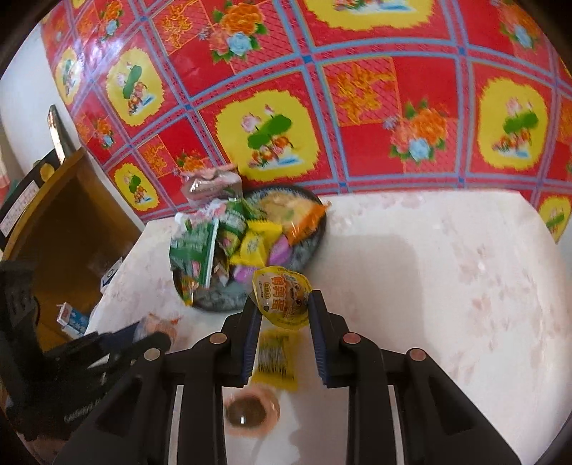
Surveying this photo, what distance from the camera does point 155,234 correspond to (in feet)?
1.096

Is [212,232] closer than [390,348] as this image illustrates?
No

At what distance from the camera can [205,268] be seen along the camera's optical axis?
0.173 metres

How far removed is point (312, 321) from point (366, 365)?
4.1cm

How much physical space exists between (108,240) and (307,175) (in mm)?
588

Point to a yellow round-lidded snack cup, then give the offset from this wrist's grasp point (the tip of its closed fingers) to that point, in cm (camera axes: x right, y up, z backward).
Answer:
[284, 298], offset (-0.2, 0.6, 1.7)

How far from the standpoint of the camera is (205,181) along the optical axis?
0.731ft

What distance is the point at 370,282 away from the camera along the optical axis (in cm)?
15.9

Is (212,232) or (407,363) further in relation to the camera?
(212,232)

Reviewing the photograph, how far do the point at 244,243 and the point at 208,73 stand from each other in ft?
0.599

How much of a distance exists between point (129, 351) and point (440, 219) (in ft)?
0.912

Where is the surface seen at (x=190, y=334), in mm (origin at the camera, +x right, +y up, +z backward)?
(-91, -89, -179)

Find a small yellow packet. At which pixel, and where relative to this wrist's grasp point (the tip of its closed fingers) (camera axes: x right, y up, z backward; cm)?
(277, 357), offset (-0.7, -3.9, 0.3)

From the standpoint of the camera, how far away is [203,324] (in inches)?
7.17

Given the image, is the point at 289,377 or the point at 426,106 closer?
the point at 289,377

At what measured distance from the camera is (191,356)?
6.6cm

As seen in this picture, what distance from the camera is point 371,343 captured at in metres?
0.073

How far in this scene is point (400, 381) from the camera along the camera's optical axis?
0.061m

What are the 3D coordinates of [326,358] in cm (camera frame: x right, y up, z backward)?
(1.5, -4.3, -7.1)
